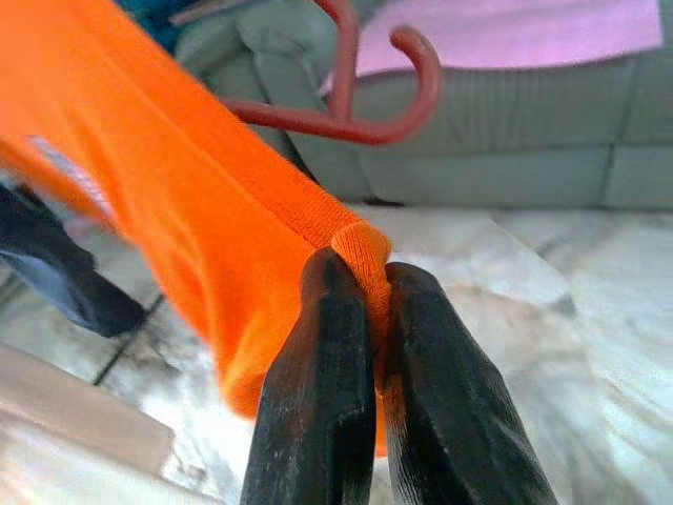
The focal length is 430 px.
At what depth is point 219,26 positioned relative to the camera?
97.8 centimetres

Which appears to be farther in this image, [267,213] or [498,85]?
[498,85]

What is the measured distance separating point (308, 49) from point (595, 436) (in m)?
0.904

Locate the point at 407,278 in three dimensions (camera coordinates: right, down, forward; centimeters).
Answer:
(1.3, 0.5, 8.0)

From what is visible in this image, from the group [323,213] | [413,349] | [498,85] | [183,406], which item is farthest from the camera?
[183,406]

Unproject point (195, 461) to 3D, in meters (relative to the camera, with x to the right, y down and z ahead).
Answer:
(-0.296, 0.433, 0.866)

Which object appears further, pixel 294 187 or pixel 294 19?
pixel 294 19

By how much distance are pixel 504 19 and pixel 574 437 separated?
30.39 inches

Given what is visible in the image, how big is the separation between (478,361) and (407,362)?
11 mm

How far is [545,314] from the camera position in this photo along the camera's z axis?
33.73 inches

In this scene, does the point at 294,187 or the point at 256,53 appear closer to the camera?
the point at 294,187

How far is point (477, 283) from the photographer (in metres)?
0.950

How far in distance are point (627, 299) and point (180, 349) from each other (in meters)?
1.009

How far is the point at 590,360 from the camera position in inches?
30.57

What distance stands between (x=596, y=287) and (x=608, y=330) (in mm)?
99

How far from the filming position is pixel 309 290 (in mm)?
78

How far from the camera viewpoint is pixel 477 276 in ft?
3.159

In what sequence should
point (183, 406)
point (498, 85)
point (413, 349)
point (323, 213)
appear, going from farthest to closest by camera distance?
point (183, 406)
point (498, 85)
point (323, 213)
point (413, 349)

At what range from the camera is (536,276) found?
91.9 cm

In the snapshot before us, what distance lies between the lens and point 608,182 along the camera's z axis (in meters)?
0.891

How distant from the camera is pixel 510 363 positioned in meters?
0.812

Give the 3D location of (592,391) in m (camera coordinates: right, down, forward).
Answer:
(0.449, 0.248, 0.740)

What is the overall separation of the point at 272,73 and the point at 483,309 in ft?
2.354
